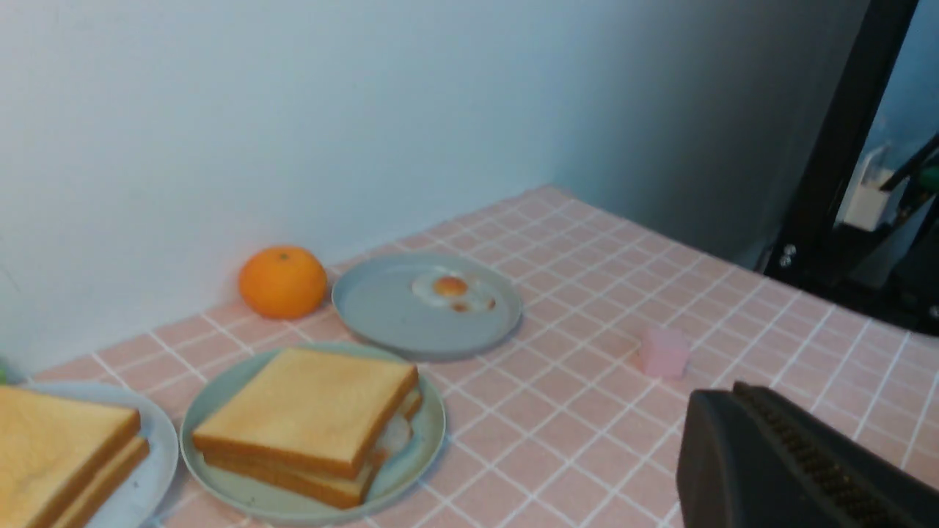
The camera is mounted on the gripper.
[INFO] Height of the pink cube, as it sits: 3.5 centimetres
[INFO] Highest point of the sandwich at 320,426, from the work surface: 5.2 centimetres
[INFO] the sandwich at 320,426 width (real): 12.5 centimetres
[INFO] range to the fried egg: 69.7 centimetres
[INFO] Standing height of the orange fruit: 5.5 centimetres
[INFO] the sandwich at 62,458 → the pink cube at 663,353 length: 46.9 centimetres
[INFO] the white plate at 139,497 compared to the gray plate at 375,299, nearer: The white plate
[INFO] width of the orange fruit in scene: 8.0 centimetres
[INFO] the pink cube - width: 4.4 centimetres
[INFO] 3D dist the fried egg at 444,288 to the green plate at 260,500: 30.8 centimetres
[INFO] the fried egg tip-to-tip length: 8.8 centimetres
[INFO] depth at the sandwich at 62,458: 41.1 centimetres
